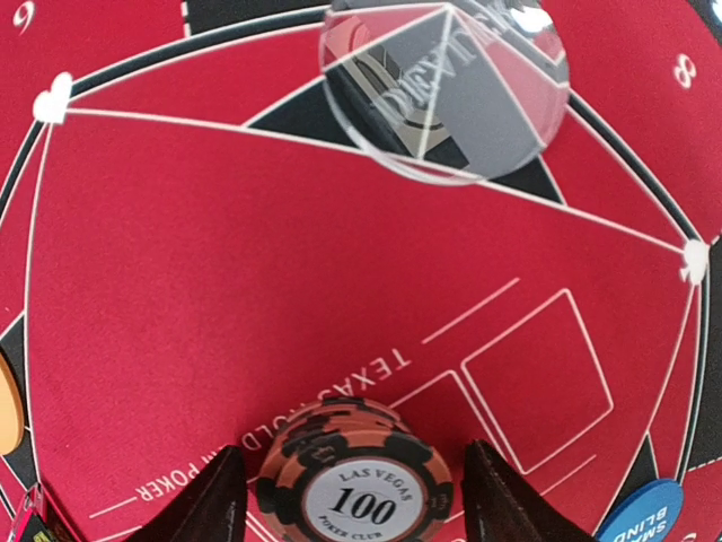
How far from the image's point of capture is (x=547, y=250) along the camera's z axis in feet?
0.298

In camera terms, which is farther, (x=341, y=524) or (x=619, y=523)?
(x=619, y=523)

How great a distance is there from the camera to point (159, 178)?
0.284 ft

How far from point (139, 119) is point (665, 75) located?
0.158 m

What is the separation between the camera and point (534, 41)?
7.9 cm

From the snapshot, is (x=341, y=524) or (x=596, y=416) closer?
(x=341, y=524)

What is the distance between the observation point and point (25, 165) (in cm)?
8.4

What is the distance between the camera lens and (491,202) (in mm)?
89

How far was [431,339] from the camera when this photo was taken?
92 mm

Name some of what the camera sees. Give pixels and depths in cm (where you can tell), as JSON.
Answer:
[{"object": "blue disc", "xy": [643, 514], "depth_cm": 10.0}, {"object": "clear disc", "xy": [443, 85]}]

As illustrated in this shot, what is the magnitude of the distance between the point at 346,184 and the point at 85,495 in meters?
0.131

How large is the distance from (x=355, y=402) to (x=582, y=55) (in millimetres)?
113

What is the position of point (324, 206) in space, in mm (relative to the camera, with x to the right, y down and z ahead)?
(-6, -14, 88)

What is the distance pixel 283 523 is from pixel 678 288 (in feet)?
0.432

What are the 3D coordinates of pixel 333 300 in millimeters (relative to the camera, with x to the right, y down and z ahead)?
(-4, 8, 91)

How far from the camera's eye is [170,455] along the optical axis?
0.308 feet

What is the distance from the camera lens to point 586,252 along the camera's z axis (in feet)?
0.300
